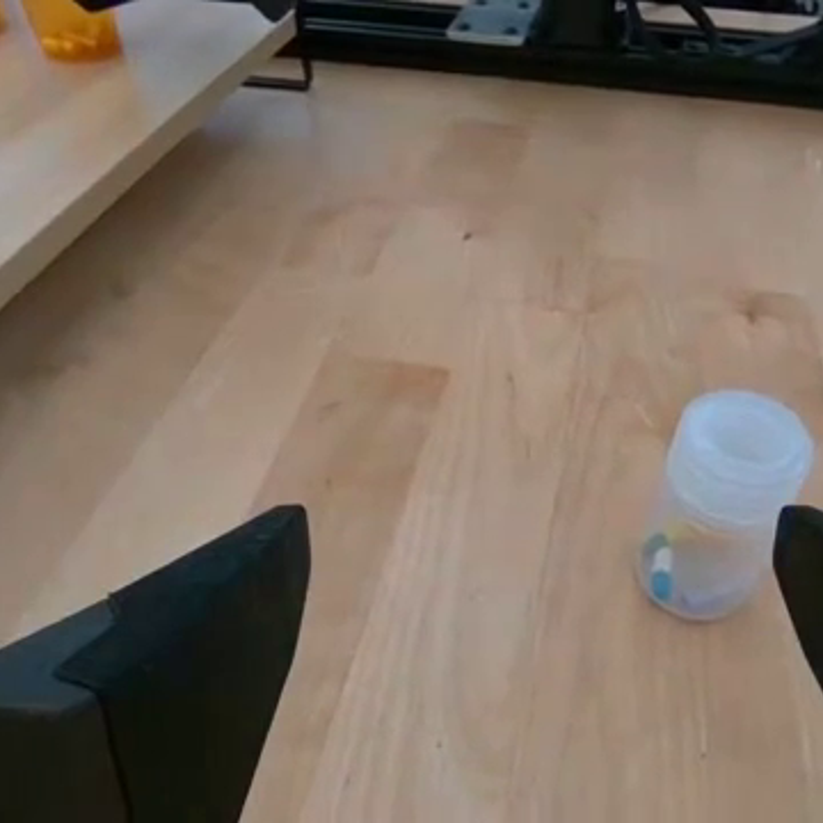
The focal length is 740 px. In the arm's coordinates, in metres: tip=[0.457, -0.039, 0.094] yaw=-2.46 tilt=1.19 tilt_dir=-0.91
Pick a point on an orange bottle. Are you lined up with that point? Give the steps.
Orange bottle: at (78, 35)
Going straight down, the gripper lands at: (494, 803)
Error right in the picture ≈ -0.205 m
Error up in the picture ≈ 0.334 m
Picture right, in the arm's axes = (cos(yaw), sin(yaw)) = (cos(-2.46), sin(-2.46)) = (-0.777, -0.630)
Picture up, in the arm's axes = (-sin(yaw), cos(yaw)) = (0.630, -0.777)
Move = error right × picture right + error up × picture up = -0.205 × (-0.777, -0.630) + 0.334 × (0.630, -0.777) = (0.370, -0.130) m
Goal = tip + move = (0.457, -0.039) + (0.370, -0.130) = (0.827, -0.169) m
Length of the move = √(0.370² + (-0.130)²) = 0.392 m
Lined up (within 0.02 m)? 0.392 ≥ 0.02, so no
